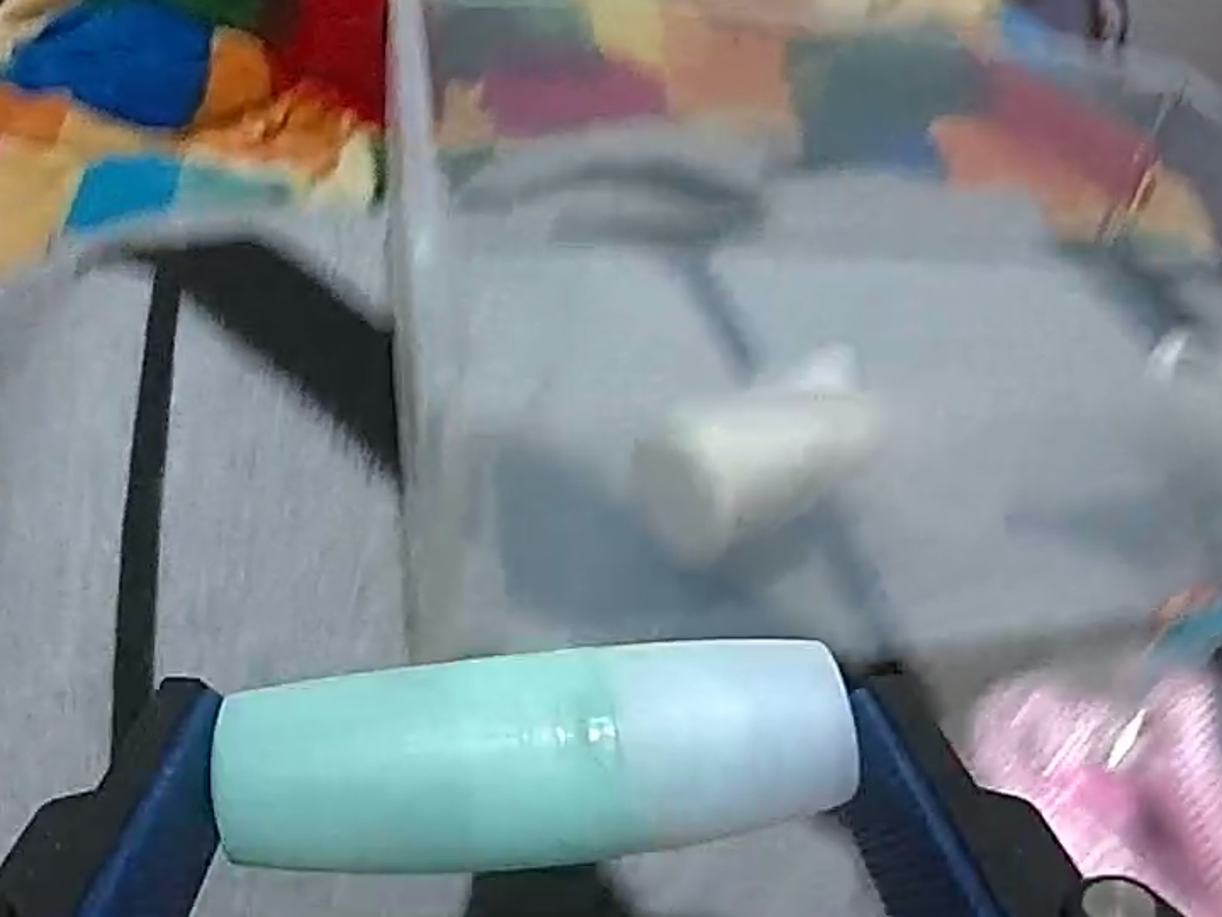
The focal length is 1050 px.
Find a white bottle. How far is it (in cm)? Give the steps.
Pixel: (754, 457)
Edges: (644, 509), (870, 396)
Apparent size = sqrt((870 - 644)^2 + (509 - 396)^2) = 253 px
Actual size: about 3.6 cm
Distance from the camera = focal length * actual size / apparent size = 1050 * 3.6 / 253 = 14.9 cm
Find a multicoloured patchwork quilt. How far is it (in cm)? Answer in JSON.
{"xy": [202, 46], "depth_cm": 59.9}
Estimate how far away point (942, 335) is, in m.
0.28
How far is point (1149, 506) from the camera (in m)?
0.18
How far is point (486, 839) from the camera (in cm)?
10.3
